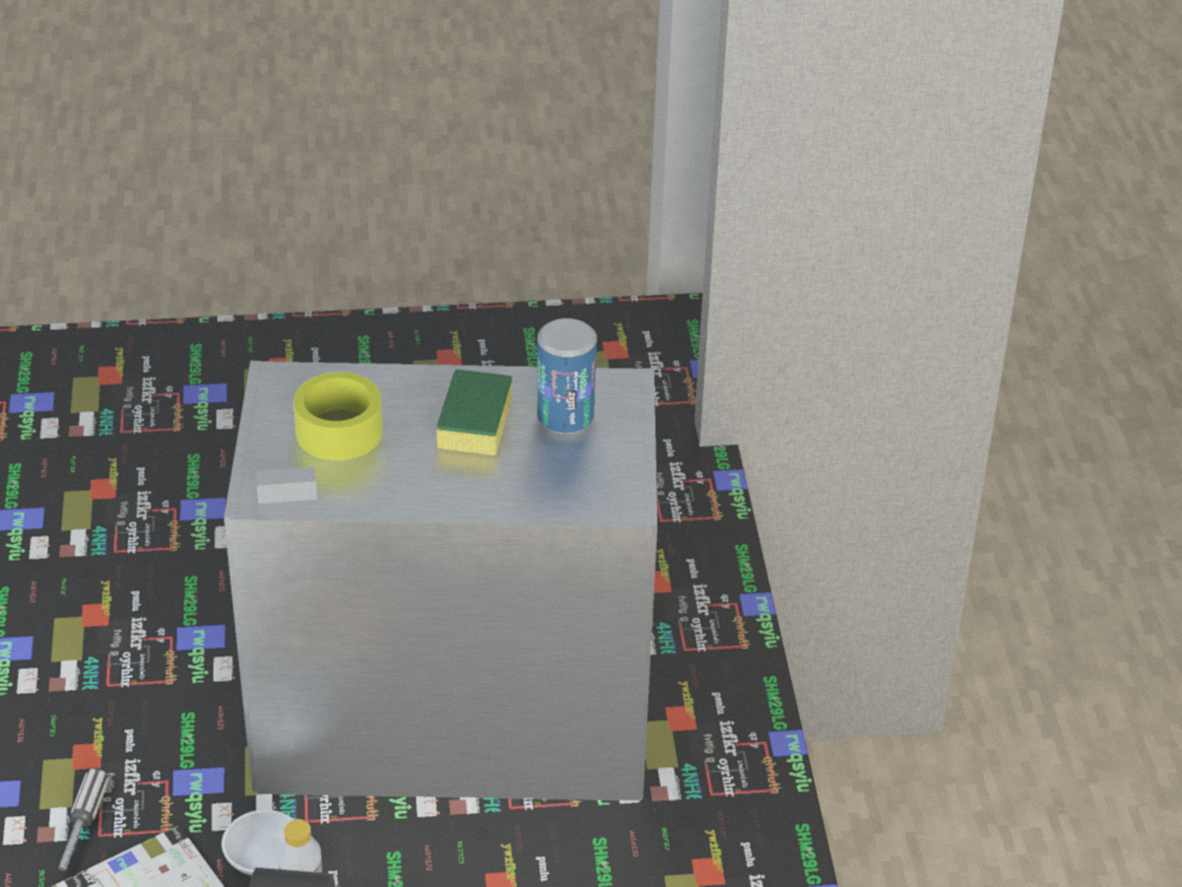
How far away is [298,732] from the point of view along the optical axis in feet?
9.752

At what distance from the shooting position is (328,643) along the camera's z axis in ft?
9.424

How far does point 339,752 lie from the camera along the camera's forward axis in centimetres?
299.5

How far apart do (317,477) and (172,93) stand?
2730mm

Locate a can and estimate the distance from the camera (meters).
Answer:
[566,375], 2.804 meters

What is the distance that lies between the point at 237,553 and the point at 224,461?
0.737 meters

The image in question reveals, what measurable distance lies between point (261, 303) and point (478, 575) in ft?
6.935

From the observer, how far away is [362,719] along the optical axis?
9.702 feet

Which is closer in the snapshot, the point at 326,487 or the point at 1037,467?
the point at 326,487

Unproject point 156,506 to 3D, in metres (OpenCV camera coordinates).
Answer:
(-0.595, 0.086, 3.429)

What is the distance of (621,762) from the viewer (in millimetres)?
3004

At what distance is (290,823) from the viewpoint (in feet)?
9.343

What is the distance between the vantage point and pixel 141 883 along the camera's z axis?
9.597 ft

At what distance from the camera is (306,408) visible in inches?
112.22

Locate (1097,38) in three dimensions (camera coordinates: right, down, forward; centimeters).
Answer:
(113.0, -90.2, 558.9)

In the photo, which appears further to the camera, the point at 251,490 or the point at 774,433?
the point at 774,433

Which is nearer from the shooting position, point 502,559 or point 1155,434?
point 502,559

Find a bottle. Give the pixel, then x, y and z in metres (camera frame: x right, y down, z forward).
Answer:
(298, 849), at (-0.331, 0.460, 2.841)

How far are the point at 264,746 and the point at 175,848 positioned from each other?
0.515ft
